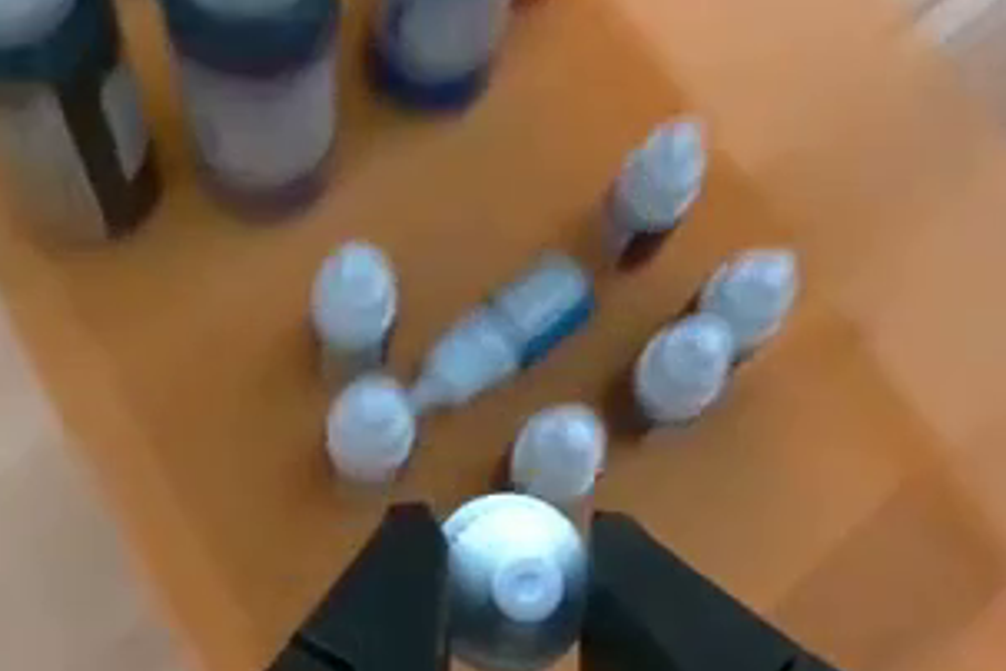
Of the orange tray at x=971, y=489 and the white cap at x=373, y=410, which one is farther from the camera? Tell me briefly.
That's the orange tray.
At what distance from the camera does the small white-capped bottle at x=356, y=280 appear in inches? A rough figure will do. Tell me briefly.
Depth: 8 in.
